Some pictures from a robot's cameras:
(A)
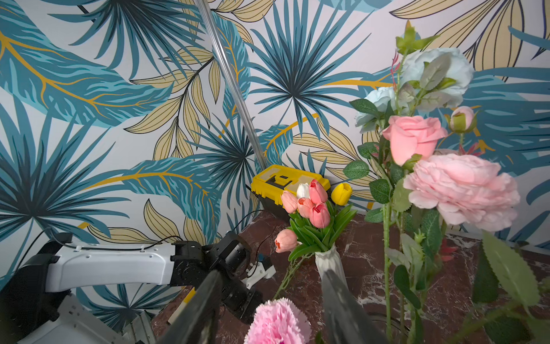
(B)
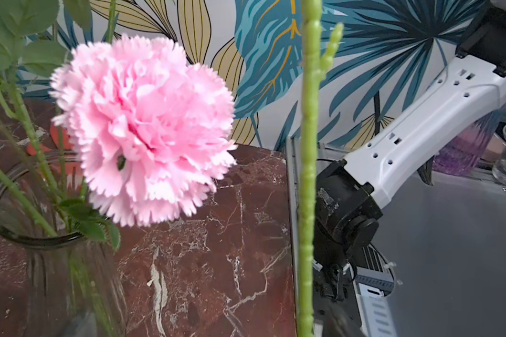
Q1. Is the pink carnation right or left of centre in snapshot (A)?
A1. Right.

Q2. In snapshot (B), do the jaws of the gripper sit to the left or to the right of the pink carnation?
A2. Right.

